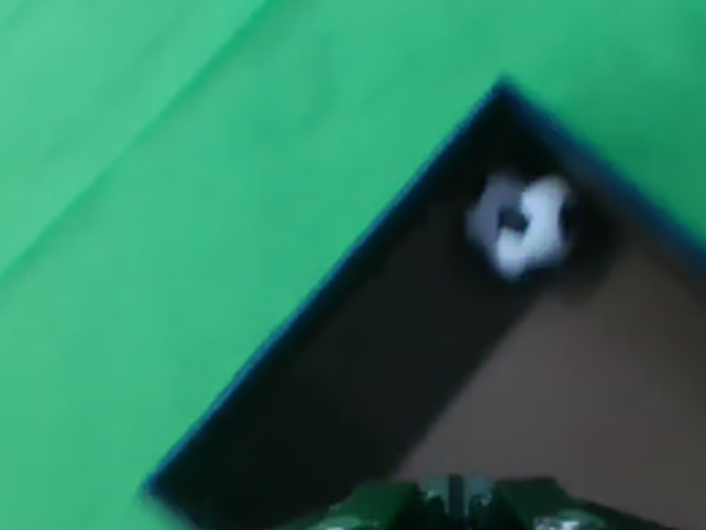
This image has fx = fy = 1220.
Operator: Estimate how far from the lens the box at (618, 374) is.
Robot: Somewhere near 38.6 centimeters.
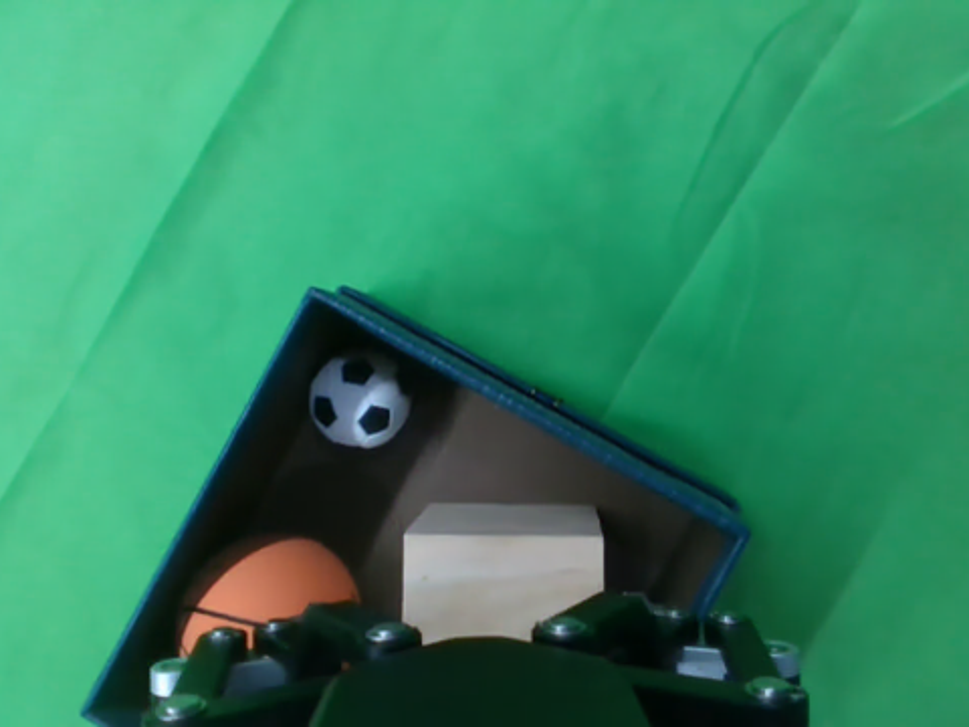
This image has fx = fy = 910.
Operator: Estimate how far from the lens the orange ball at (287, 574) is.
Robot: Somewhere near 28.7 centimeters.
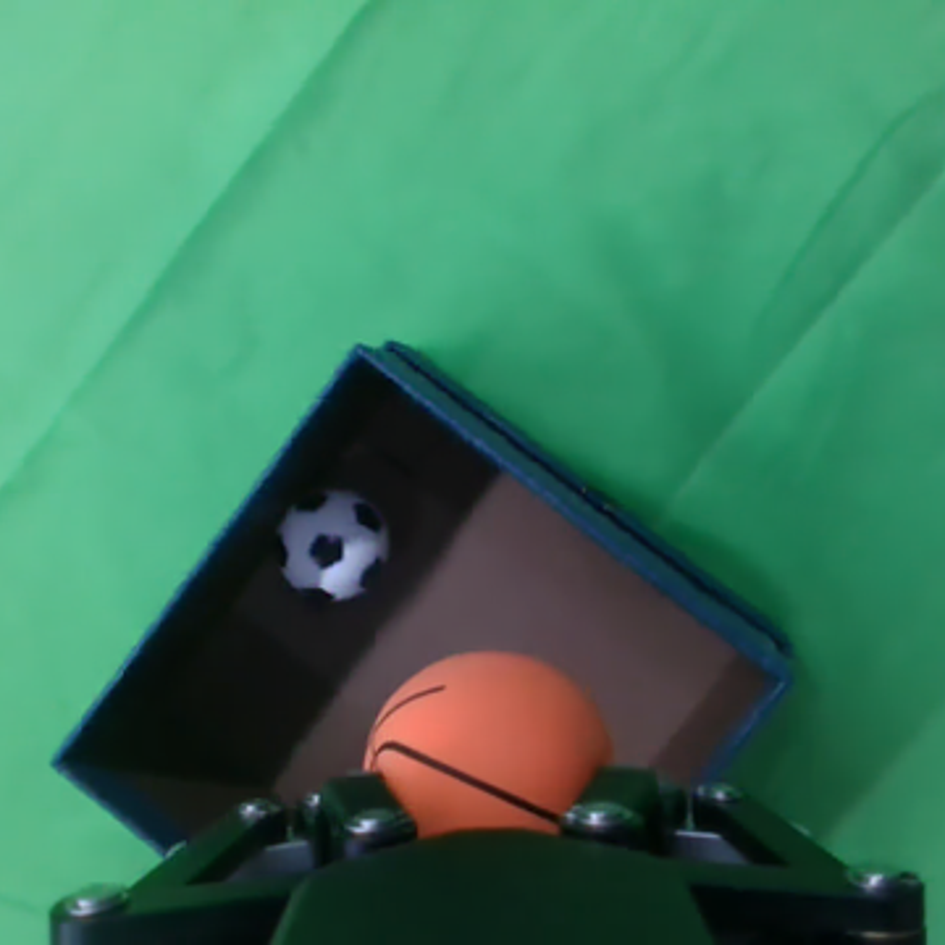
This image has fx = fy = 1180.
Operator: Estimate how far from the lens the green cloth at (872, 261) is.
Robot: Somewhere near 37.5 centimeters.
